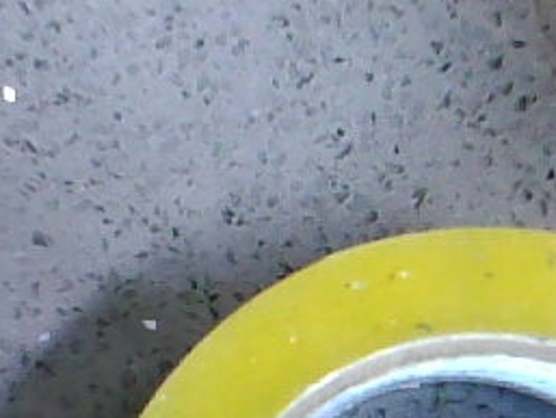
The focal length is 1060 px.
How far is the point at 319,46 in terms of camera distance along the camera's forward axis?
0.223 m

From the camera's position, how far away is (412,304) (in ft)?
0.527

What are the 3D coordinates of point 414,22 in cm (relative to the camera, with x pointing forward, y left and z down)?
(22.2, -2.8, -3.8)

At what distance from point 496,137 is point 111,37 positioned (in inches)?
3.27

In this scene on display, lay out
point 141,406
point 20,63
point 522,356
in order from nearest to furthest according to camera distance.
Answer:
1. point 522,356
2. point 141,406
3. point 20,63

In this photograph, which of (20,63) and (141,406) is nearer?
(141,406)

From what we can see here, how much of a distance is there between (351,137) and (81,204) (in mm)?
57

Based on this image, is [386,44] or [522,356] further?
[386,44]

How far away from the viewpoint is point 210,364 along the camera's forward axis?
161 mm

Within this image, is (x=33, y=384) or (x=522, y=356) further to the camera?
(x=33, y=384)

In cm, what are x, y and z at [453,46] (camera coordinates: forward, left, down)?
(21.9, -3.5, -3.3)

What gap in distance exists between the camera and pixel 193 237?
0.215 m

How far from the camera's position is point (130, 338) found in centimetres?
21.0

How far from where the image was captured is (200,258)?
214 mm

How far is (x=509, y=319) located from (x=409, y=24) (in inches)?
3.27

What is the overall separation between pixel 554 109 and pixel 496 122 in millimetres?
11

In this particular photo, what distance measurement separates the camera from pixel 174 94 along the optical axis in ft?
0.733

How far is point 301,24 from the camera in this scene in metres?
0.224

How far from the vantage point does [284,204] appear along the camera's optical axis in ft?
0.706

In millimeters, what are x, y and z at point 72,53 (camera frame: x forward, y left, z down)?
(228, 44, -34)

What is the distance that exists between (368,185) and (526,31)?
0.044 meters

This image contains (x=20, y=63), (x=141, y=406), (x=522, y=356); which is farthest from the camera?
(x=20, y=63)

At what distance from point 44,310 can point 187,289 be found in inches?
1.17
